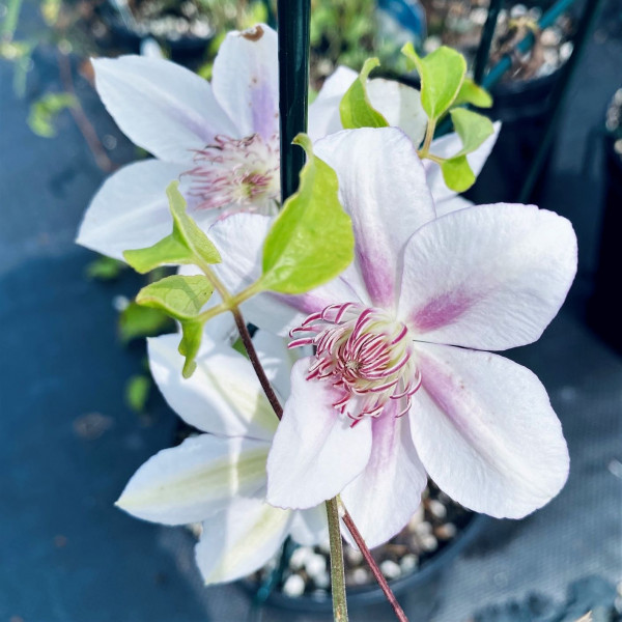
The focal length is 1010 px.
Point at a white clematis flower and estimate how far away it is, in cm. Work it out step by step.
Location: (413, 346)
Edges: (391, 129), (406, 520)
Apparent span = sqrt((406 - 391)**2 + (520 - 129)**2) = 391 px
Physical span ~ 11.9 cm
Depth = focal length * physical span / apparent span = 1010 * 11.9 / 391 = 30.7 cm
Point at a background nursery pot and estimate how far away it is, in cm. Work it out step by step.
Location: (370, 593)
Edges: (256, 597), (488, 520)
Apparent span = sqrt((488 - 256)**2 + (597 - 520)**2) = 244 px
Physical span ~ 16.3 cm
Depth = focal length * physical span / apparent span = 1010 * 16.3 / 244 = 67.5 cm
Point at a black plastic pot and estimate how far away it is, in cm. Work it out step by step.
Location: (398, 585)
Edges: (265, 603), (489, 522)
Apparent span = sqrt((489 - 265)**2 + (603 - 522)**2) = 238 px
Physical span ~ 15.8 cm
Depth = focal length * physical span / apparent span = 1010 * 15.8 / 238 = 67.1 cm
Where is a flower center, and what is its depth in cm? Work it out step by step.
Location: (361, 358)
Edges: (313, 313), (410, 402)
Apparent span = sqrt((410 - 313)**2 + (402 - 313)**2) = 132 px
Physical span ~ 4.2 cm
Depth = focal length * physical span / apparent span = 1010 * 4.2 / 132 = 32.1 cm
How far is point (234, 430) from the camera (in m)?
0.37
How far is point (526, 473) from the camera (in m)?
0.30
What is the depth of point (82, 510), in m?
0.87
